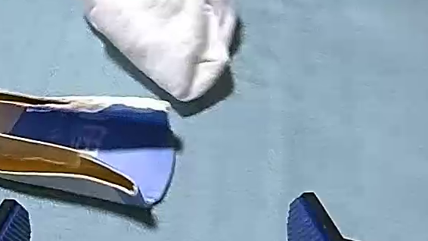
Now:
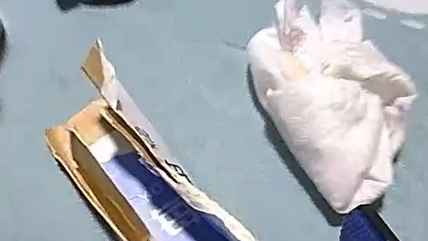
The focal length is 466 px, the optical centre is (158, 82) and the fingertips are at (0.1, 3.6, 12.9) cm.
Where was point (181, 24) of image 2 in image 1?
out of view
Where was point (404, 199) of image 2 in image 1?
[258, 79]
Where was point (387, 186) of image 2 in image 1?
[226, 64]
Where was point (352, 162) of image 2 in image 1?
[177, 49]
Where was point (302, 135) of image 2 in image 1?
[125, 40]
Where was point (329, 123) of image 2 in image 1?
[146, 21]
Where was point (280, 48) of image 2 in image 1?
out of view
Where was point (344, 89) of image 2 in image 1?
out of view
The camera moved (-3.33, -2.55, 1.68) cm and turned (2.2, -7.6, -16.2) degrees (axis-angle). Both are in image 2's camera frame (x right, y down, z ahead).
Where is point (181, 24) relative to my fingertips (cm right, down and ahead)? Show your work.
Match in image 1: out of view, so can't triangulate
Depth by eye ~ 20.5 cm
Right of the camera = (x - centre x) * depth / focal length = (181 - 158) * 20.5 / 466 = 1.0 cm
Down from the camera = (y - centre y) * depth / focal length = (24 - 82) * 20.5 / 466 = -2.6 cm
Offset = (right, down, depth) - fingertips = (1.0, -2.6, 20.5) - (0.1, 3.6, 12.9) = (0.9, -6.2, 7.6) cm
Is that point where the fingertips would close? no
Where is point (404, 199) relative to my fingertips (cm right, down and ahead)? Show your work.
Match in image 1: (258, 79)
Lens distortion: too large to triangulate
Depth by eye ~ 15.3 cm
Right of the camera ~ 9.2 cm
Down from the camera ~ 4.4 cm
Offset = (right, down, depth) - fingertips = (9.2, 4.4, 15.3) - (0.1, 3.6, 12.9) = (9.1, 0.8, 2.4) cm
Is that point where the fingertips would close? no
